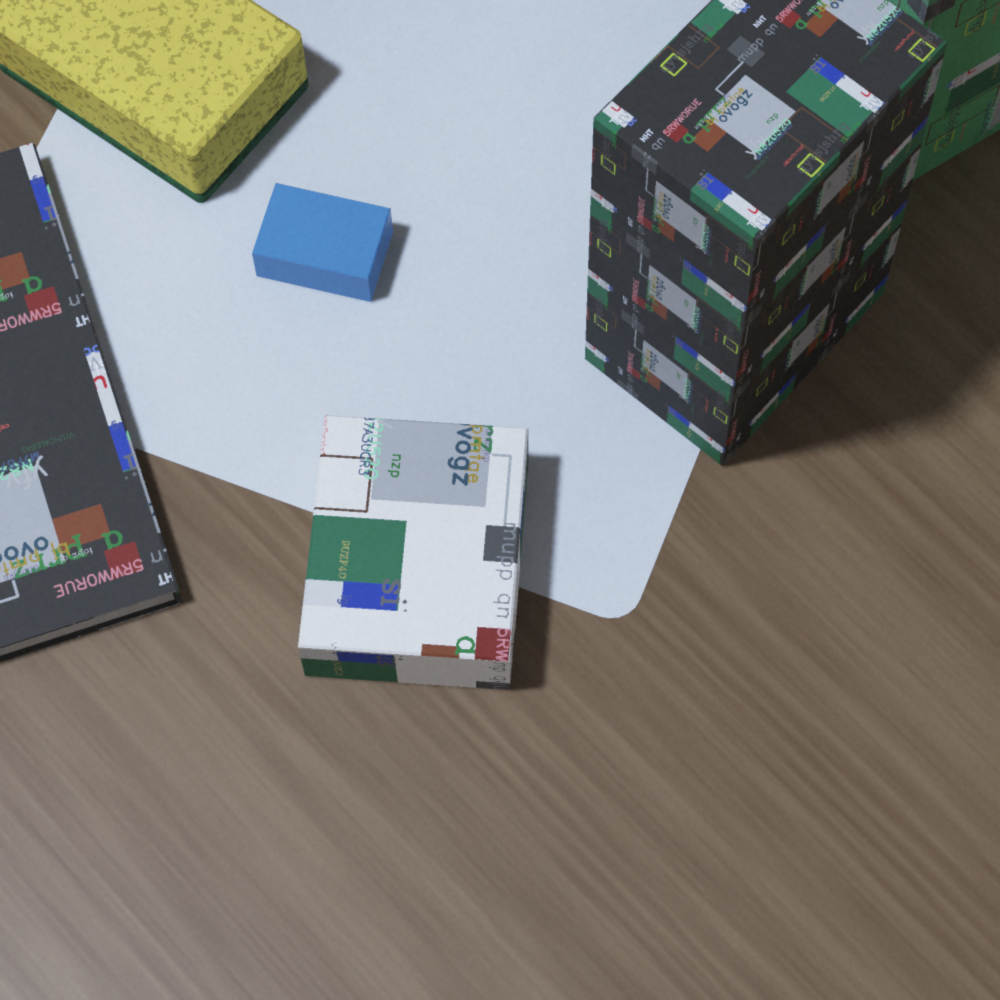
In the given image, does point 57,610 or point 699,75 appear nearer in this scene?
point 699,75

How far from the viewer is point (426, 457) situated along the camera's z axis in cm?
94.3

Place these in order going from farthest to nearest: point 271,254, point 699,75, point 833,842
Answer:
point 271,254 > point 833,842 > point 699,75

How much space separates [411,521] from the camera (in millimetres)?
934

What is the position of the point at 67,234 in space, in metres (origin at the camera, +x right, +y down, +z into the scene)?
(-0.162, -0.099, 1.015)

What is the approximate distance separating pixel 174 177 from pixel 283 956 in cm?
29.7

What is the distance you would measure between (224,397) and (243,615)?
85 mm

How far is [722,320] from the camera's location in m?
0.88

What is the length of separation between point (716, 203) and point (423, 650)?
0.19 metres

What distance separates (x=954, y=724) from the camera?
0.94 meters

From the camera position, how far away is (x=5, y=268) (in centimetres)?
99.5

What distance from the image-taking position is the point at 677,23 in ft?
3.44

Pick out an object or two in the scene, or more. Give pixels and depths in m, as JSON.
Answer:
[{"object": "block", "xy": [322, 242], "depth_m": 0.991}]

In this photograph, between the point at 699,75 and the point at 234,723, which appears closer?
the point at 699,75

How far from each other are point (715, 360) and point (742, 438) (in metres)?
0.07

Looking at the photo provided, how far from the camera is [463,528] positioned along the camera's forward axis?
0.93 meters

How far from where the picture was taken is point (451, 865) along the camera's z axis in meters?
0.92

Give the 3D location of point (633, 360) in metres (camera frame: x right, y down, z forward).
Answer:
(0.047, -0.049, 0.959)
